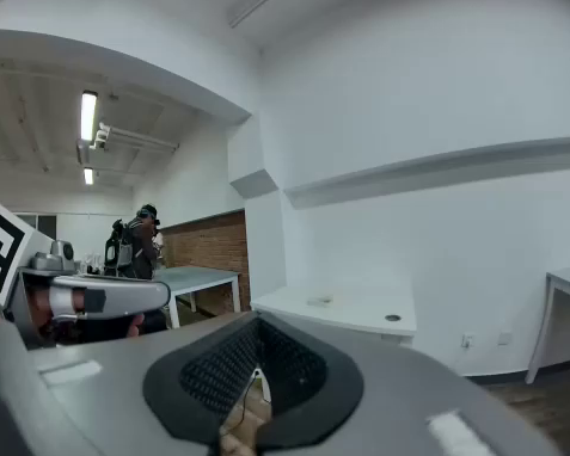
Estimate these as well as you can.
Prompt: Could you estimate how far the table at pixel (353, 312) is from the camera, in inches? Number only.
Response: 30.2

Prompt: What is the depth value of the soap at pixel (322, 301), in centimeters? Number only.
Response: 86.9

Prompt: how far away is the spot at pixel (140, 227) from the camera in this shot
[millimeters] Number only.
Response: 1437

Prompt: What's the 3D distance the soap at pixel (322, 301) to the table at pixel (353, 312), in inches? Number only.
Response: 6.3

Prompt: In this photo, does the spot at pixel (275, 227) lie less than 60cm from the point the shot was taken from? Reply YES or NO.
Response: NO

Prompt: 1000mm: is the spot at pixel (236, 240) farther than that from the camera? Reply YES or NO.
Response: YES

